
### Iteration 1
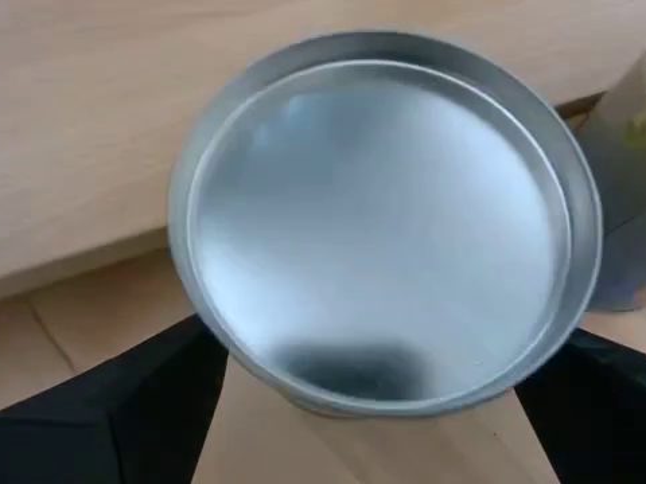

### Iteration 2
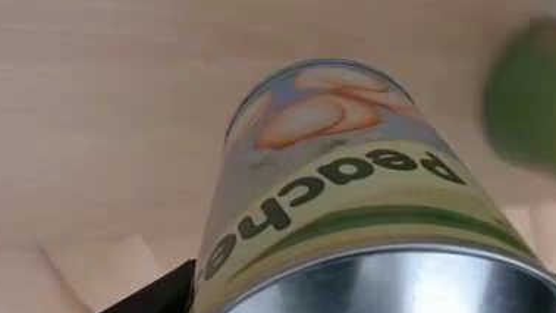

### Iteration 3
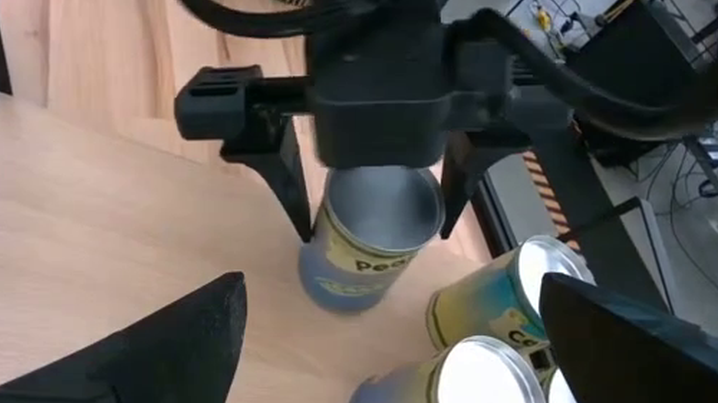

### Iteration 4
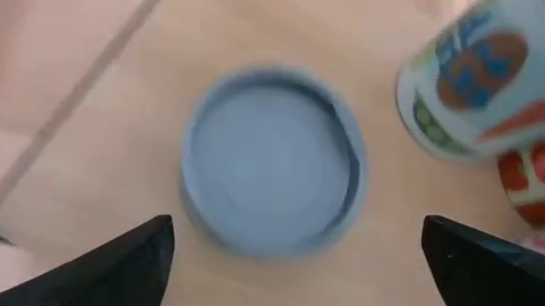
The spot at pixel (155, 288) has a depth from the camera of 9cm.
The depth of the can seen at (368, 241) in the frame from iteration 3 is 24cm.
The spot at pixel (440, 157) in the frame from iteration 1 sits 8cm from the camera.
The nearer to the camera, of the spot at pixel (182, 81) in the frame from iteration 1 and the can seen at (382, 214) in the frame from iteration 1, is the can seen at (382, 214) in the frame from iteration 1.
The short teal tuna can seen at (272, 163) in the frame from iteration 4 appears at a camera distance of 13cm.
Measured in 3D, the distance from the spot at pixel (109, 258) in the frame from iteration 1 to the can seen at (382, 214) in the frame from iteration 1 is 9cm.
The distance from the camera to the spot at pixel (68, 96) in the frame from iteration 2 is 19cm.
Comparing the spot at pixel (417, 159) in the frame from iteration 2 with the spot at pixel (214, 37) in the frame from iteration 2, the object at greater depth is the spot at pixel (214, 37) in the frame from iteration 2.
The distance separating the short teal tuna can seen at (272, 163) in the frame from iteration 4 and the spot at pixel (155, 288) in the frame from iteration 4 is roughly 6cm.
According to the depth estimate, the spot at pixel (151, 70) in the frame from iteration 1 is 15cm from the camera.
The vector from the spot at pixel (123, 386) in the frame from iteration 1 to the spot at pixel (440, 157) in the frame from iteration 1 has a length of 7cm.
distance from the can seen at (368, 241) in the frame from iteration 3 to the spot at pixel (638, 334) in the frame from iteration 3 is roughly 17cm
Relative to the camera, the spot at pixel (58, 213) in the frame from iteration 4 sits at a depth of 13cm.
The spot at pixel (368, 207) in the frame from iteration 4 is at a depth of 17cm.
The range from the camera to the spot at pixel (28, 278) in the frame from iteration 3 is 25cm.
